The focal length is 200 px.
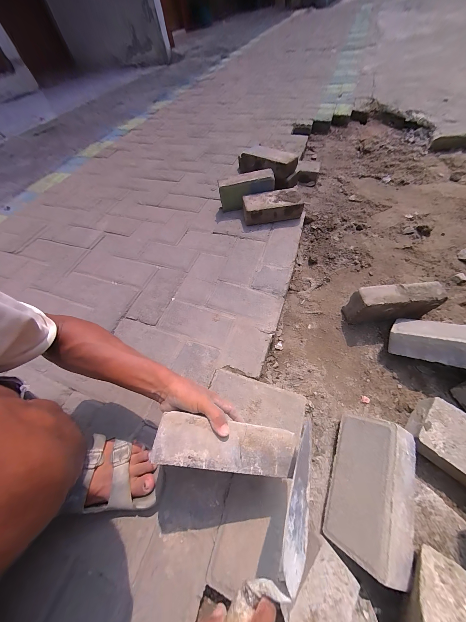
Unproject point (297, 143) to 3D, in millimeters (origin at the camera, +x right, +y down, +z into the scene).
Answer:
(331, -860, 1052)

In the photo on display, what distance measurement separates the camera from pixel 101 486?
35.5 cm

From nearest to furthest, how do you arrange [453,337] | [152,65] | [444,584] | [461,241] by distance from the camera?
[444,584]
[453,337]
[461,241]
[152,65]

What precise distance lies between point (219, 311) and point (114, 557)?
1.635 ft

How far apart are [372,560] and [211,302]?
1.834ft

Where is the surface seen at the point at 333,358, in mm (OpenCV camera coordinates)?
(262, 123, 535)

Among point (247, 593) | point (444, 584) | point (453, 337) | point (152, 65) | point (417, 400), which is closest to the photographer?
point (247, 593)

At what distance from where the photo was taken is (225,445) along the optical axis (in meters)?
0.29

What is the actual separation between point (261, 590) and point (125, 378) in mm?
286

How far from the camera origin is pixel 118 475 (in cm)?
36.7

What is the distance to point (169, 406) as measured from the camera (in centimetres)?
31.6

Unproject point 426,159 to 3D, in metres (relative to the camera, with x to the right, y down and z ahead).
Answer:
(0.888, -0.696, 0.941)

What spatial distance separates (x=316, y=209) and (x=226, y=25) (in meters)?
2.02

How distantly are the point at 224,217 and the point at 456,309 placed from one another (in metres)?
0.78

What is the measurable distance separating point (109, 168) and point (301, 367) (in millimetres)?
1375

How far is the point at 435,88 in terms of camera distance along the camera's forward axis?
1214 millimetres

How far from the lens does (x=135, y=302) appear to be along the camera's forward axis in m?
0.61

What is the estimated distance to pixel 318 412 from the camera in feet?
1.54

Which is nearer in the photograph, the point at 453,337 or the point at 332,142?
the point at 453,337

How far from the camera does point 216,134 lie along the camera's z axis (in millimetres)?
1210

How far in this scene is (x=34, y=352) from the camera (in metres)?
0.26

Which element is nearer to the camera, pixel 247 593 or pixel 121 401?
pixel 247 593

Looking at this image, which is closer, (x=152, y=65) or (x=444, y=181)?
(x=444, y=181)
